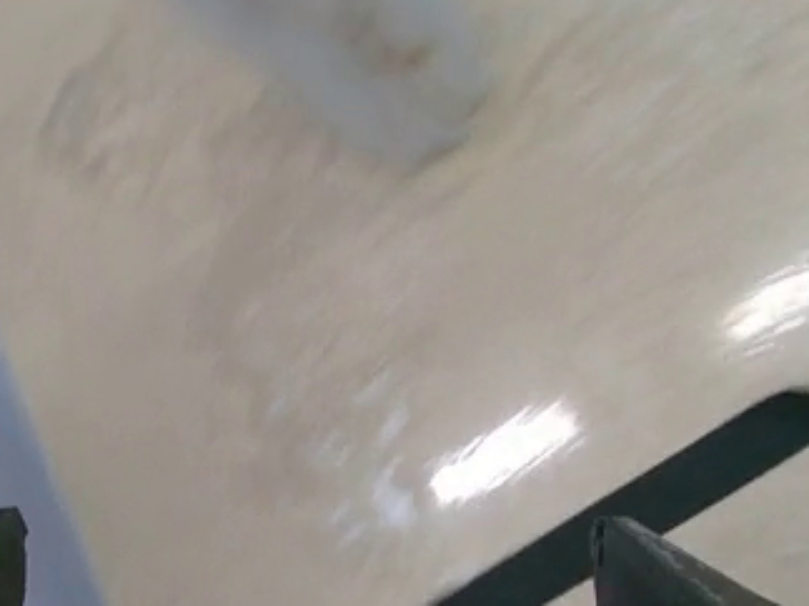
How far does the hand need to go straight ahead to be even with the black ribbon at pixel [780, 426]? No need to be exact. 16 centimeters
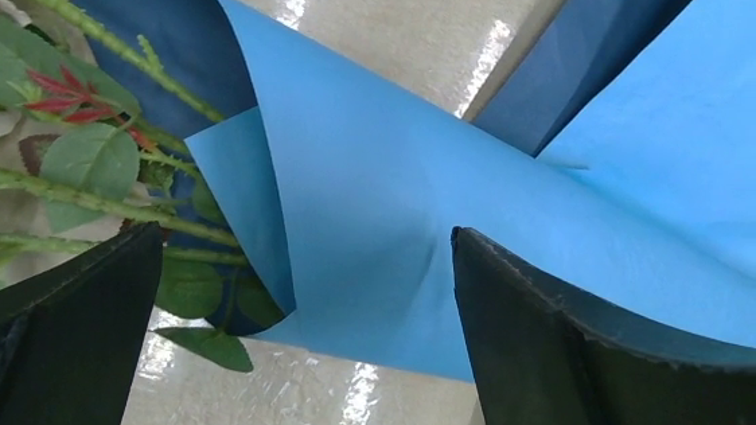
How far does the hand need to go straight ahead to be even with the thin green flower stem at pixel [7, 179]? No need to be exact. 3 centimeters
